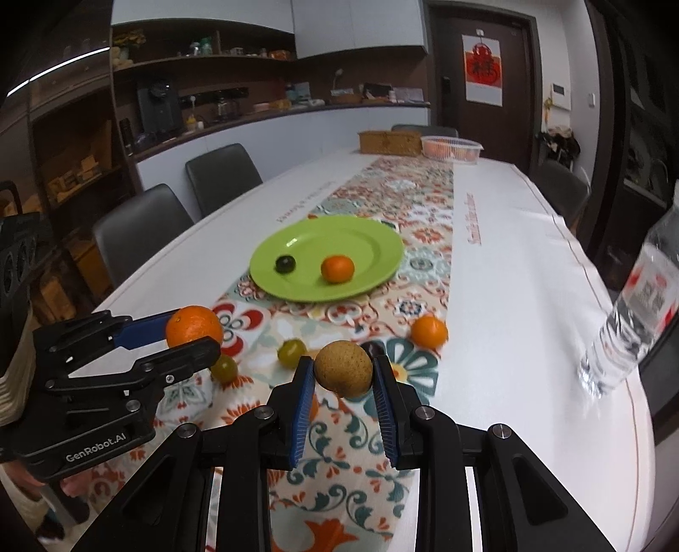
Prompt: is pixel <261, 166> further away than 200cm from cam
Reply YES or NO.
Response: NO

Prompt: Say the depth of the runner at pixel <407, 364>. (Unit: centimetres)
Response: 23.2cm from the camera.

Prompt: From where the camera is, is pixel <499, 306> the more distant one compared to pixel <495, 220>? Reply YES or NO.
Response: NO

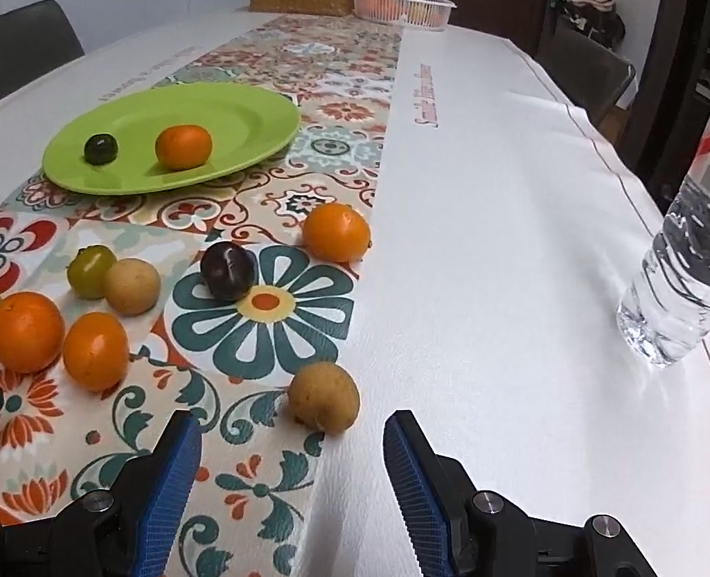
Prompt: is the white basket at pixel <402, 7> further away than 200cm from cam
Reply YES or NO.
Response: NO

Prompt: Say the depth of pixel <9, 495>. (Unit: centimetres)
Response: 11.4cm from the camera.

Prompt: From where the camera is, is the green plate at pixel <231, 111> the more distant one compared to the dark plum at pixel <228, 272>? Reply YES or NO.
Response: YES

